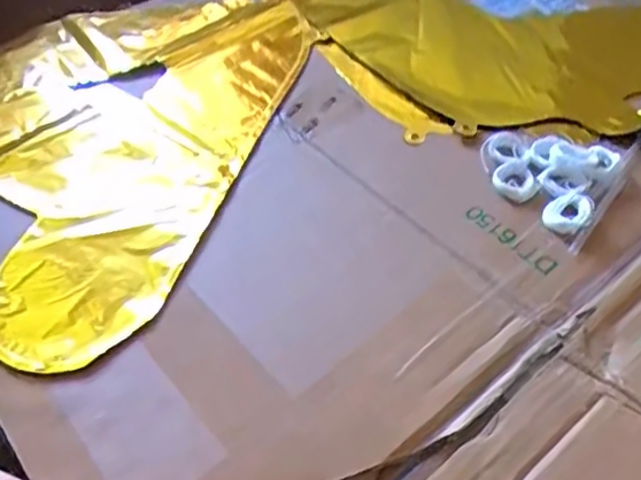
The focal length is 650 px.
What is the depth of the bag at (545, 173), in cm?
41.8
